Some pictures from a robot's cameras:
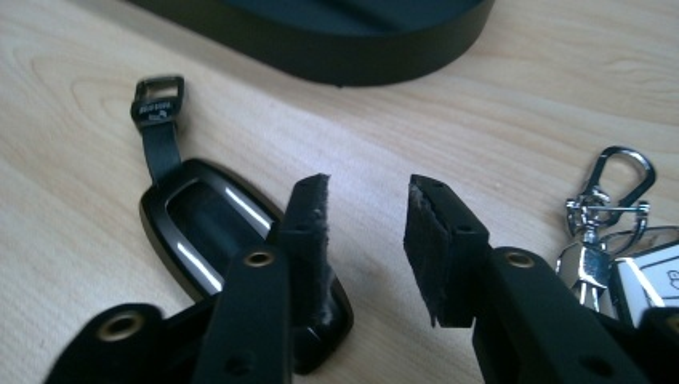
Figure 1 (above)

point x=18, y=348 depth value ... 11.7 cm.
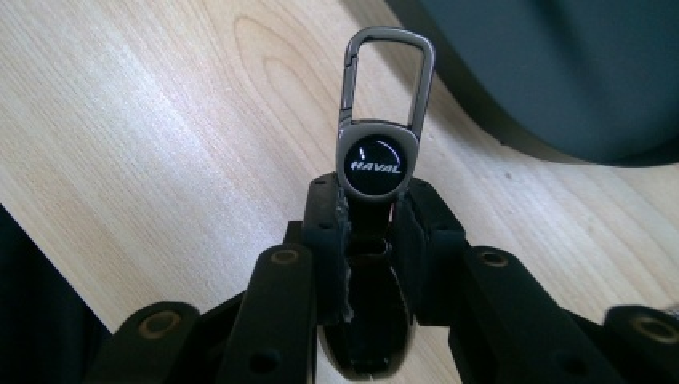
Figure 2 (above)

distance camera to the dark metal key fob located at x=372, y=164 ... 8.6 cm.
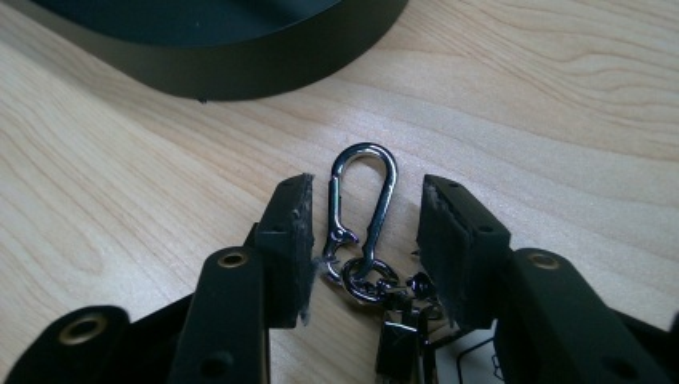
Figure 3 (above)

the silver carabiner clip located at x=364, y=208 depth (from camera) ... 11.5 cm.
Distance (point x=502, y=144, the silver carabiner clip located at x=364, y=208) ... 5.2 cm.
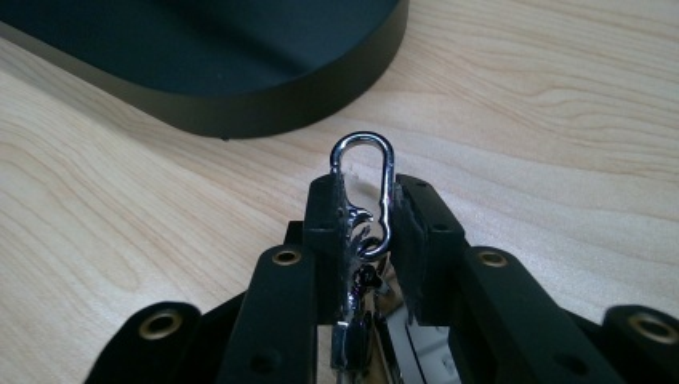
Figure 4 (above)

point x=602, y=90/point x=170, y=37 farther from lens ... Point x=170, y=37.
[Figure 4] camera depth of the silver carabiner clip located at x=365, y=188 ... 12.7 cm.
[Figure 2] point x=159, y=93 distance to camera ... 15.4 cm.
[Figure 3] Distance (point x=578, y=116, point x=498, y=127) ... 2.8 cm.
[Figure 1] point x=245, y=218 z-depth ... 12.4 cm.
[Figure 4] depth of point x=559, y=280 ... 11.9 cm.
